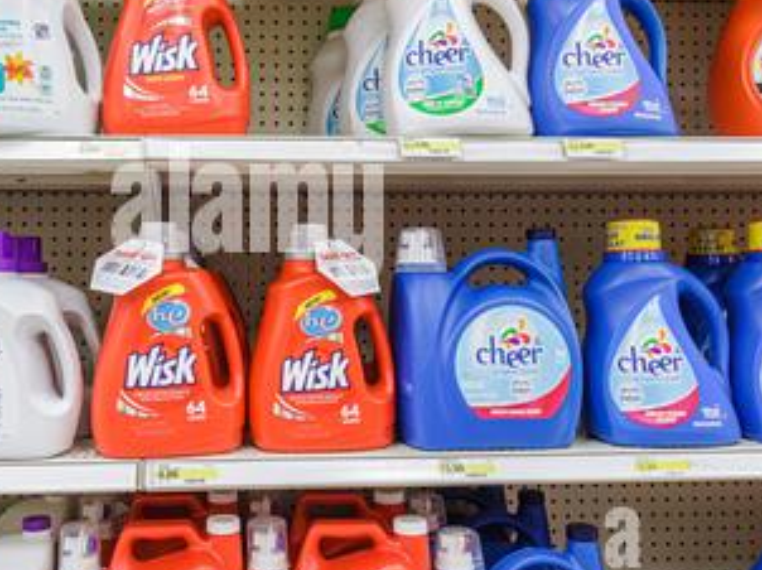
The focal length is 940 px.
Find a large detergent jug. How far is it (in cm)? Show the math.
Location: (170, 366)
Opposite edges: (160, 455), (185, 240)
Apparent span = √((185 − 160)² + (455 − 240)²) = 216 px
Actual span ≈ 25.8 cm
Distance from the camera = focal length × actual span ÷ apparent span = 940 × 25.8 ÷ 216 = 112.3 cm
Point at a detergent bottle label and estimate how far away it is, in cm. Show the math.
Location: (652, 372)
Opposite edges: (647, 303), (662, 424)
Apparent span = √((662 − 647)² + (424 − 303)²) = 122 px
Actual span ≈ 15.0 cm
Distance from the camera = focal length × actual span ÷ apparent span = 940 × 15.0 ÷ 122 = 115.6 cm
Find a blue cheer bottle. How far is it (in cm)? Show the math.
Location: (654, 349)
Opposite edges: (624, 223), (677, 445)
Apparent span = √((677 − 624)² + (445 − 223)²) = 228 px
Actual span ≈ 28.3 cm
Distance from the camera = focal length × actual span ÷ apparent span = 940 × 28.3 ÷ 228 = 116.7 cm
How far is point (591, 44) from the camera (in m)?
1.17
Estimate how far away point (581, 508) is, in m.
1.48
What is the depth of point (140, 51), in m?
1.14
